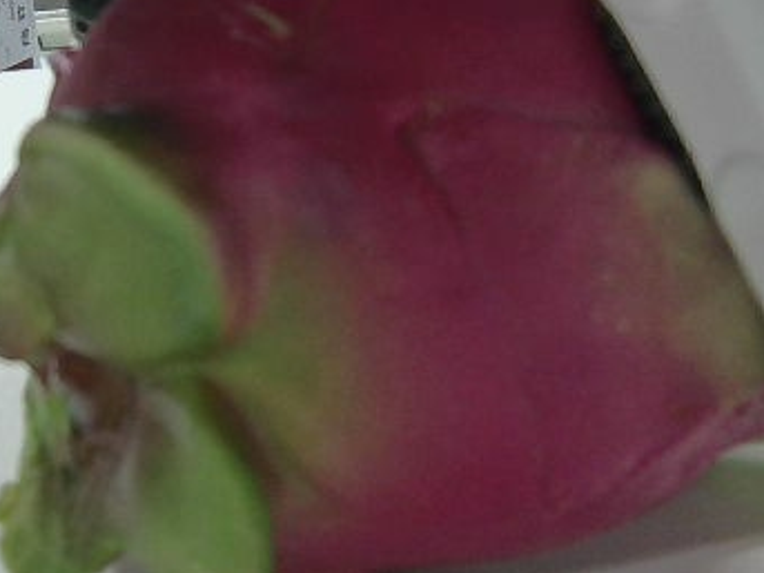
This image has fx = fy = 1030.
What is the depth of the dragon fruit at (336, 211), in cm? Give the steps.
Actual size ≈ 6.2 cm
Edge pixels: (13, 358), (623, 81)
Size in pixels = √((623 - 13)² + (358 - 81)²) = 670 px
Depth = focal length · actual size / size in pixels = 1030 · 6.2 / 670 = 9.5 cm
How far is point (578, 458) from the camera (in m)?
0.095
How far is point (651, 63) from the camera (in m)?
0.082
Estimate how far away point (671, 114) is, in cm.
8.2
